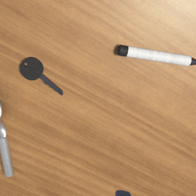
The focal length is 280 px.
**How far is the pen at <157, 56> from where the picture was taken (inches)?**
Approximately 11.1 inches.

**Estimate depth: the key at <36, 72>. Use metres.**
About 0.289 metres from the camera.

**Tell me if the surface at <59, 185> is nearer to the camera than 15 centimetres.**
No.

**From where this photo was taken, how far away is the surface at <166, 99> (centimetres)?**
Roughly 31.1 centimetres from the viewpoint.

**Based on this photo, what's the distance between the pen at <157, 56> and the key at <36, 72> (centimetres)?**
~12.3 centimetres

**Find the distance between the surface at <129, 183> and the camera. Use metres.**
0.349 metres from the camera.

